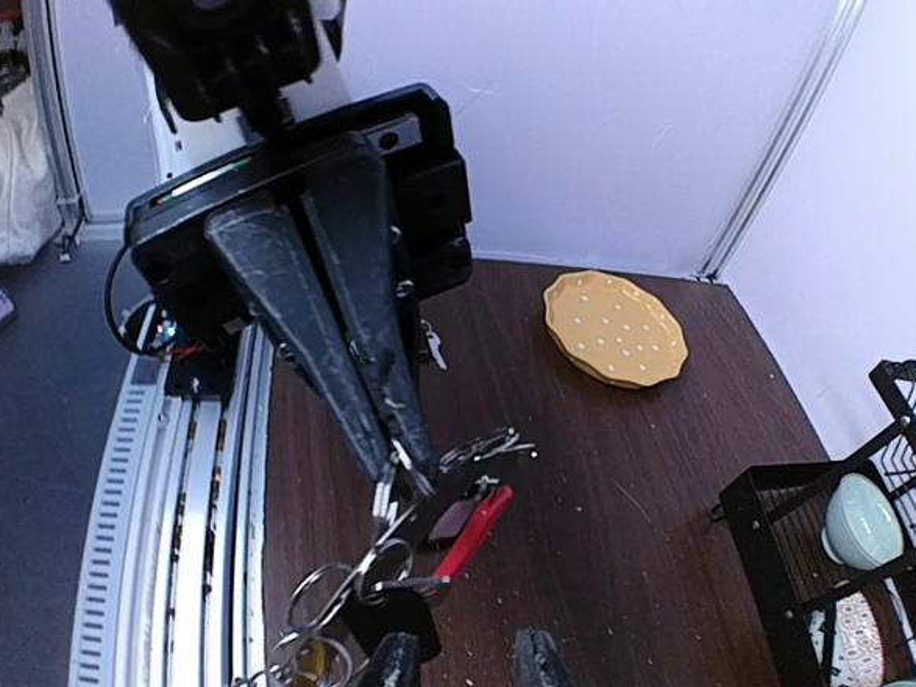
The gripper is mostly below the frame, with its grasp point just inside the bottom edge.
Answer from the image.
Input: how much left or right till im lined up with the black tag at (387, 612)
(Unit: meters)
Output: Roughly 0.019 meters to the left for the black tag at (387, 612).
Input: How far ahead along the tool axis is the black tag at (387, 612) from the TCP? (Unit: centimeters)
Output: Close to 2.4 centimeters.
